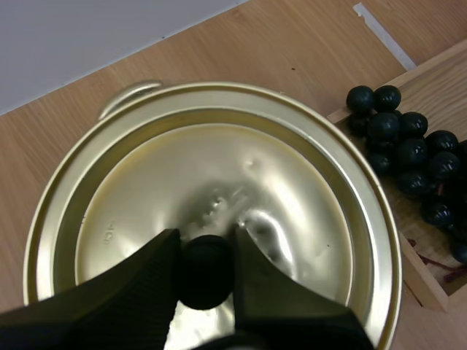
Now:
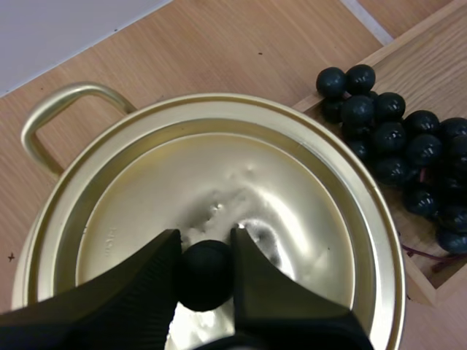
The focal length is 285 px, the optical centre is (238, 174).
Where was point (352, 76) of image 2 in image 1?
[380, 95]
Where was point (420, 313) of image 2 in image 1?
[431, 321]
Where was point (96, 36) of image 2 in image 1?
[145, 42]
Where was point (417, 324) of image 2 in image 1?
[427, 330]
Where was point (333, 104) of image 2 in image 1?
[360, 120]
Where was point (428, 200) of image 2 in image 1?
[445, 213]
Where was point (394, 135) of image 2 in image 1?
[417, 150]
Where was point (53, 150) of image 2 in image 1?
hidden
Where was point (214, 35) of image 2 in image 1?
[252, 49]
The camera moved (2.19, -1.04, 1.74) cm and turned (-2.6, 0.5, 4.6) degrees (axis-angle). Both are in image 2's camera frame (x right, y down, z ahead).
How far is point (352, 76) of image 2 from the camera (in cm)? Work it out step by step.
In image 1: (380, 95)
Lens distortion: small
Corrected for the turn = (380, 95) rotated by (2.6, -0.5, -4.6) degrees = (372, 70)
Shift in x = 372 - 352 = 20 px
Pixels from centre = 372 - 238 = 134 px
Depth = (focal length * move right - pixels from centre * move ahead) / shift = (285 * 2.19 - 134 * 1.74) / 20 = (624.15 - 233.16) / 20 = 390.99 / 20 = 19.5 cm
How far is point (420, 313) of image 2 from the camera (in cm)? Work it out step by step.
In image 1: (431, 321)
Lens distortion: small
Corrected for the turn = (431, 321) rotated by (2.6, -0.5, -4.6) degrees = (434, 289)
Shift in y = 289 - 313 = -24 px
Pixels from centre = 289 - 174 = 115 px
Depth = (focal length * move down - pixels from centre * move ahead) / shift = (285 * (-1.04) - 115 * 1.74) / (-24) = (-296.4 - 200.1) / (-24) = -496.5 / (-24) = 20.7 cm
